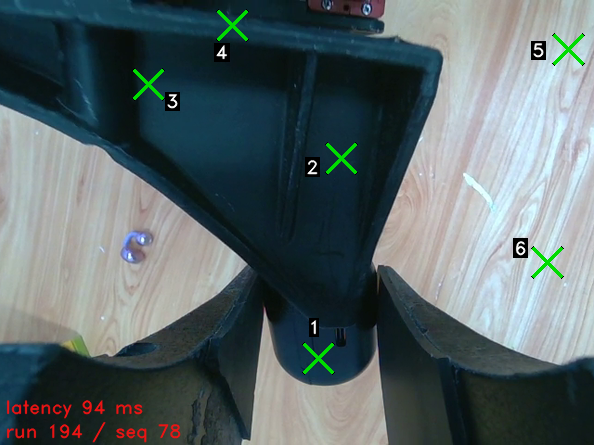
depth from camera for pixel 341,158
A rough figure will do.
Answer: 90 mm
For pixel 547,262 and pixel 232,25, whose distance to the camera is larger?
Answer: pixel 547,262
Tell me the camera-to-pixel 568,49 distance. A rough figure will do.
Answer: 252 mm
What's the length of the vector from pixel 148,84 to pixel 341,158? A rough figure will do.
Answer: 42 mm
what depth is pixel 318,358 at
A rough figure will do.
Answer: 140 mm
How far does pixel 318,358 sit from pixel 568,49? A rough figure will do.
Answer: 261 mm
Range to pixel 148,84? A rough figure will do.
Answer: 80 mm
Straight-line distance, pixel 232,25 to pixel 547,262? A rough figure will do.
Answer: 277 mm
